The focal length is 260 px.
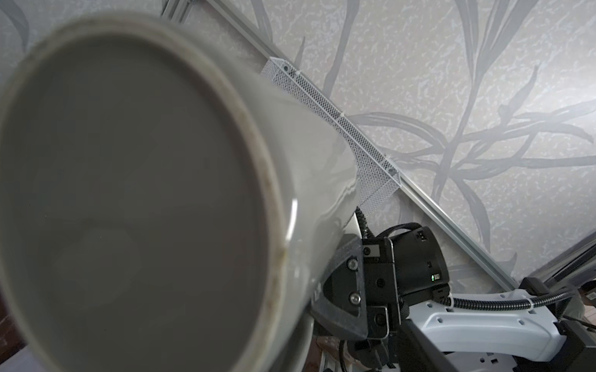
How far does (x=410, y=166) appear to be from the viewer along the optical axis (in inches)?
23.52

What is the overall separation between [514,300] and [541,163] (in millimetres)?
384

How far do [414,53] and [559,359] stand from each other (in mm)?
511

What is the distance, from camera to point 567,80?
47.8 centimetres

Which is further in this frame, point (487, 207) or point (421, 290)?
point (487, 207)

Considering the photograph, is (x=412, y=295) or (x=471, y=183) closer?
(x=412, y=295)

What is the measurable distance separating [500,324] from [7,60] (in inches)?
30.84

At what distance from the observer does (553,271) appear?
0.57 metres

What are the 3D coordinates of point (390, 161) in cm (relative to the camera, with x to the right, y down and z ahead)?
(20.9, -5.3, 57.3)

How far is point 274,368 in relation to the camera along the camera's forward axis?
0.226 ft

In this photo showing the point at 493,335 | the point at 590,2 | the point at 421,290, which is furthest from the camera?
the point at 590,2

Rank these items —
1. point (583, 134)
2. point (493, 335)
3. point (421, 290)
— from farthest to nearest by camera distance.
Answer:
point (583, 134) > point (493, 335) > point (421, 290)

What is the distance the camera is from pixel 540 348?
28.2 cm

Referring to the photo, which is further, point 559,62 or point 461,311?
point 559,62

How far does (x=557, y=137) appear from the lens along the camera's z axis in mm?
509

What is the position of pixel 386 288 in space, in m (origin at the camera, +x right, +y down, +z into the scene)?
(0.066, 0.071, 0.188)

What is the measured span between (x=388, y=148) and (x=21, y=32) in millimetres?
684

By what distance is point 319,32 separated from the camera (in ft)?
1.84

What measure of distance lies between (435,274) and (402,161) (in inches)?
15.60

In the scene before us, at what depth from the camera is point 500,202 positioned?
573 millimetres

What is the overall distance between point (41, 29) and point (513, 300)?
0.79 metres

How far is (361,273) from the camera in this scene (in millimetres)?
181

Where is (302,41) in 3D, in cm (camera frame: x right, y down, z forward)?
(1.0, -30.0, 57.5)
